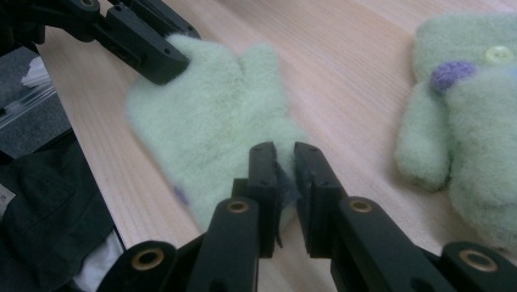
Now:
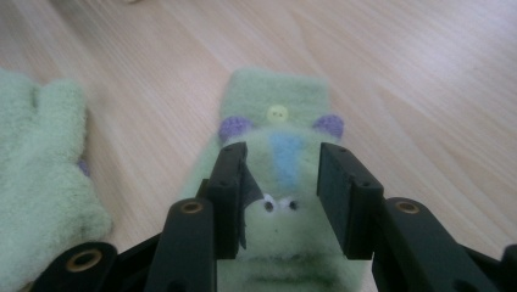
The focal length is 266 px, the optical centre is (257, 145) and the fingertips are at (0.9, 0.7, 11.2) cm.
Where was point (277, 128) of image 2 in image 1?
[508, 67]
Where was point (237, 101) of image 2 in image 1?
[441, 48]
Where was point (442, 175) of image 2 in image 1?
out of view
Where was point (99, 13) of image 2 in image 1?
out of view
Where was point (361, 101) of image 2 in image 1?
out of view
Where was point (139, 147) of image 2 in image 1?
[329, 107]
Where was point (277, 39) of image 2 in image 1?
out of view
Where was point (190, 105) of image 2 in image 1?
[370, 64]
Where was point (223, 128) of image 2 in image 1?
[443, 73]
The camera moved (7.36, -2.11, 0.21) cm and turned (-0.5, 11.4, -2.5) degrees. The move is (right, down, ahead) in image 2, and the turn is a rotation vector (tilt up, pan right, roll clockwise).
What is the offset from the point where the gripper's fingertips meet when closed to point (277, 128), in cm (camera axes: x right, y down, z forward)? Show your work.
Same point in image 1: (508, 67)
Lens distortion: small
Without the rotation = (508, 67) rotated by (0.5, -11.4, 2.5) degrees = (426, 84)
Parallax in x = 426 − 277 = 149 px
Pixels from centre = 426 − 257 = 169 px
Depth = (focal length × move right − pixels from centre × move ahead) / parallax = (266 × 7.36 − 169 × 0.21) / 149 = (1957.76 − 35.49) / 149 = 1922.27 / 149 = 12.9 cm
Right of the camera = (x − centre x) × depth / focal length = (277 − 257) × 12.9 / 266 = 1.0 cm
Down from the camera = (y − centre y) × depth / focal length = (128 − 145) × 12.9 / 266 = -0.8 cm
From the fingertips = (right, down, depth) − fingertips = (1.0, -0.8, 12.9) − (0.9, 0.7, 11.2) = (0.1, -1.5, 1.7) cm
Would closing now pinch that exact spot? no
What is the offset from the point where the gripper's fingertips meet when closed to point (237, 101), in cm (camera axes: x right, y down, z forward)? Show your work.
Same point in image 1: (441, 48)
Lens distortion: small
Without the rotation = (441, 48) rotated by (0.5, -11.4, 2.5) degrees = (375, 62)
Parallax in x = 375 − 237 = 138 px
Pixels from centre = 375 − 257 = 118 px
Depth = (focal length × move right − pixels from centre × move ahead) / parallax = (266 × 7.36 − 118 × 0.21) / 138 = (1957.76 − 24.78) / 138 = 1932.98 / 138 = 14.0 cm
Right of the camera = (x − centre x) × depth / focal length = (237 − 257) × 14.0 / 266 = -1.1 cm
Down from the camera = (y − centre y) × depth / focal length = (101 − 145) × 14.0 / 266 = -2.3 cm
From the fingertips = (right, down, depth) − fingertips = (-1.1, -2.3, 14.0) − (0.9, 0.7, 11.2) = (-2.0, -3.0, 2.8) cm
Would closing now pinch that exact spot? no
